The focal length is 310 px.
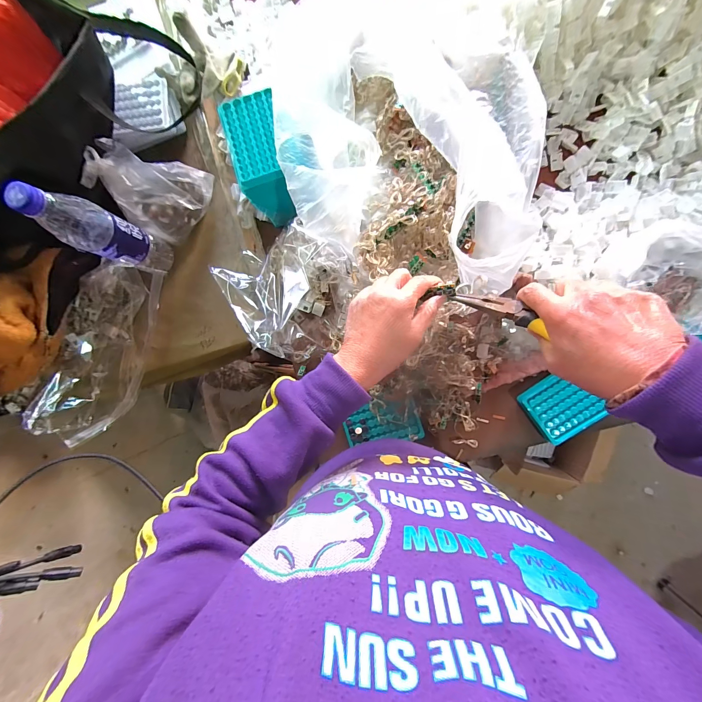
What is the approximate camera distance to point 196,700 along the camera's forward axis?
5.29 inches

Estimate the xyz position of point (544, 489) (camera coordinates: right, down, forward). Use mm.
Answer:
(795, 570, 1267)

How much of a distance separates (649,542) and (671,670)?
5.485 feet

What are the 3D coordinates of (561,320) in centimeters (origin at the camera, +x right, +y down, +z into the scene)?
(16.4, -2.4, 24.0)

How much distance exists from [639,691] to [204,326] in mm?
612

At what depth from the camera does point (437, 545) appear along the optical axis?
0.657ft

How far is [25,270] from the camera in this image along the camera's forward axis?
50.1 centimetres

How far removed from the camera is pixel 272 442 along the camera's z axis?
28.2cm

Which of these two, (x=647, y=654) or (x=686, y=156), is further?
(x=686, y=156)

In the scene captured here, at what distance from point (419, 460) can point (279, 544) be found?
0.598 ft

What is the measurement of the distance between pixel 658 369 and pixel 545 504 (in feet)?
4.553

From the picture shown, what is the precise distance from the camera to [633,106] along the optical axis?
50.3 cm

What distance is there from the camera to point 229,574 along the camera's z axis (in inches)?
7.81

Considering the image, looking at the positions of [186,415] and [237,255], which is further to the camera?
[186,415]

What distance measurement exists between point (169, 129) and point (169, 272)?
0.243 meters

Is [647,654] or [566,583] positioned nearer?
[647,654]

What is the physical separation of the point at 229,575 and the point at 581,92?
0.794 metres

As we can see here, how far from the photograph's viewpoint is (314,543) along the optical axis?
0.202 metres

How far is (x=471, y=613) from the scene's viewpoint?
0.165 m

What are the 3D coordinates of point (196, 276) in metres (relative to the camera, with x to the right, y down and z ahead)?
(-0.285, -0.137, 0.568)

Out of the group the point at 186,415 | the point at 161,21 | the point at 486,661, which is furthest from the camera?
the point at 186,415

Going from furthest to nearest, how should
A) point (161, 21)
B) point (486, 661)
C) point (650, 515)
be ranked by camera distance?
point (650, 515) > point (161, 21) > point (486, 661)

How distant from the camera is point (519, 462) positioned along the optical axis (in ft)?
3.217
